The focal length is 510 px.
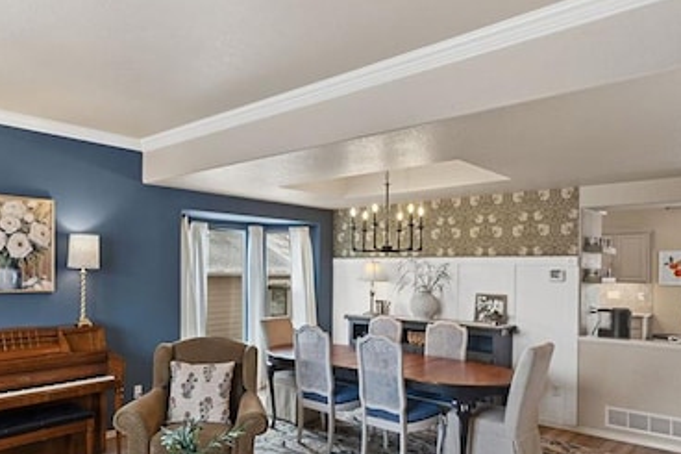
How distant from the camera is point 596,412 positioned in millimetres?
5239

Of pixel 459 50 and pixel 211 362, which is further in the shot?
pixel 211 362

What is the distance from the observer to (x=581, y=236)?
559 centimetres

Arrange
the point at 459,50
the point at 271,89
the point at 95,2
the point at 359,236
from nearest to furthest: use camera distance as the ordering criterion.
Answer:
the point at 95,2, the point at 459,50, the point at 271,89, the point at 359,236

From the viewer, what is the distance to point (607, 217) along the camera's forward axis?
860cm

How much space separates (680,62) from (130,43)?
2.45m

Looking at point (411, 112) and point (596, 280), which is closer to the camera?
point (411, 112)

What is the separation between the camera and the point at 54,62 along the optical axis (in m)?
2.84

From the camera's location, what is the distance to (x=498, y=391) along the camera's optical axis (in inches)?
148

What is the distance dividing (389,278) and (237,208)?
2.28 metres

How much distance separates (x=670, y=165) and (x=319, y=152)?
2915 millimetres

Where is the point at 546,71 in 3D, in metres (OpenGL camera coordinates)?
(0.90, 0.68, -2.61)

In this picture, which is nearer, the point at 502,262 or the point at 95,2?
the point at 95,2

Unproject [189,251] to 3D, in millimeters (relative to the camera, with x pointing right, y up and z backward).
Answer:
(-1637, -263, -5319)

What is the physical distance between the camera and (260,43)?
9.04ft

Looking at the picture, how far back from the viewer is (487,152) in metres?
3.89

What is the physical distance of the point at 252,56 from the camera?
2899 mm

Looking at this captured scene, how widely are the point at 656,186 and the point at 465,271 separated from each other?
1915 mm

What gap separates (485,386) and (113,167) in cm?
351

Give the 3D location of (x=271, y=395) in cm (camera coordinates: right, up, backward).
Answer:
(-72, -171, -499)

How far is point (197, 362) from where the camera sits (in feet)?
11.9

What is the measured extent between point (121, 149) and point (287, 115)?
1818 mm

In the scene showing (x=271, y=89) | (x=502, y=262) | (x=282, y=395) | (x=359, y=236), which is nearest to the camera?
(x=271, y=89)
